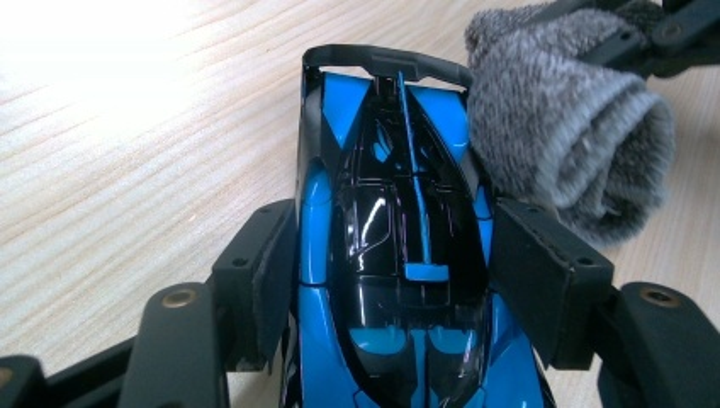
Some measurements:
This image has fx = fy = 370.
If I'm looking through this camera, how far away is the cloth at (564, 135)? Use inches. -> 3.9 in
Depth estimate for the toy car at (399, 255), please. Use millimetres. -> 86 mm
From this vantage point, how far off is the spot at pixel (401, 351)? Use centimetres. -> 7.9 cm
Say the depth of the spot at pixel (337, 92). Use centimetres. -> 11.0 cm
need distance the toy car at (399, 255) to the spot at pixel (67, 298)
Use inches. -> 3.8 in
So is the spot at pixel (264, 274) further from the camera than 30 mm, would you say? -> yes
